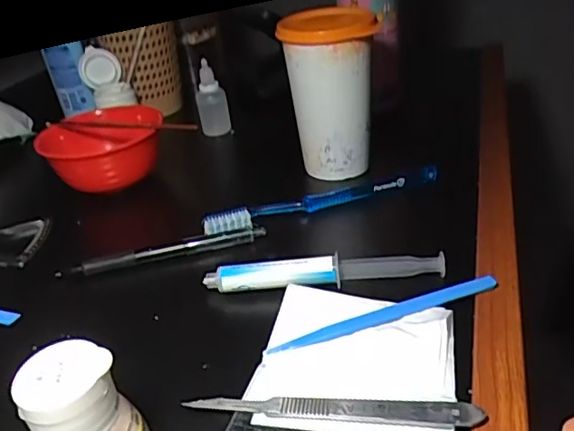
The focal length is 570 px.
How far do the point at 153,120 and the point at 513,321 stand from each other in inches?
13.06

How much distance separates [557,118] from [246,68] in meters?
0.534

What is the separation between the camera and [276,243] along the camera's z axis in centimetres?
41.8

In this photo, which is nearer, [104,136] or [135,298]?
[135,298]

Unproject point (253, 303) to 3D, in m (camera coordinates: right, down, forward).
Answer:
(-0.022, 0.056, 0.362)

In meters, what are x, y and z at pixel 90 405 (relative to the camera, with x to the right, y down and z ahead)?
(-0.078, 0.075, 0.226)

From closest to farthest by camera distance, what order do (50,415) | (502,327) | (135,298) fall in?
(50,415), (502,327), (135,298)

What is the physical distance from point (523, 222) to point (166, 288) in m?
0.958

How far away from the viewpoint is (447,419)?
255 mm

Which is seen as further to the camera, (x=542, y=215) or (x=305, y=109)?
(x=542, y=215)

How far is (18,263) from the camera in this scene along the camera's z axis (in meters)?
0.423

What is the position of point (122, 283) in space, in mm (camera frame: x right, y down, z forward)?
(-110, 46, 381)

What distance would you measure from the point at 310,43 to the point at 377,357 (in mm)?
220

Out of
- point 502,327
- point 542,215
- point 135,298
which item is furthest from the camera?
point 542,215

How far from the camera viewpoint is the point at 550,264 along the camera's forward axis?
1.232 meters

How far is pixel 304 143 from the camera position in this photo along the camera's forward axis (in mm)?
467

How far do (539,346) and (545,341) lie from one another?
20 mm

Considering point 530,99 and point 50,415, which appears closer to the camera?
point 50,415

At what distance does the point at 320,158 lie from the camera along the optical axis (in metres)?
0.459

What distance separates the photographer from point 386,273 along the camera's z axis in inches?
13.81

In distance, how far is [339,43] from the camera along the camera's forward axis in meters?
0.398

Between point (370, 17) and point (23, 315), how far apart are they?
1.033 ft

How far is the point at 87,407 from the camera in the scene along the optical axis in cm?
22.5
